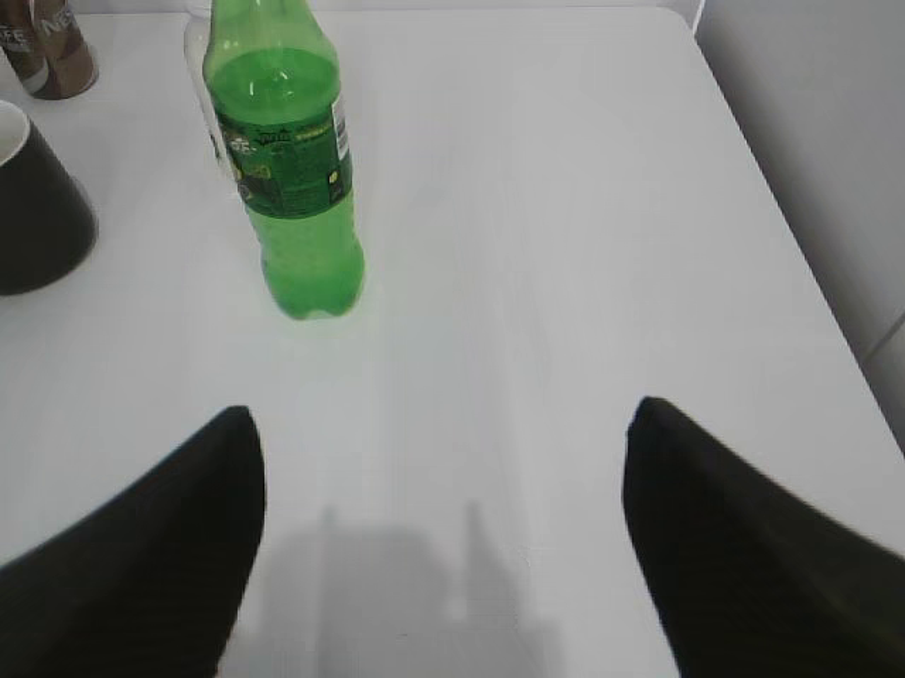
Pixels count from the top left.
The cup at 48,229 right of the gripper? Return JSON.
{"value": false}
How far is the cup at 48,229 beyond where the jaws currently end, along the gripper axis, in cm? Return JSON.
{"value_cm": 29.0}
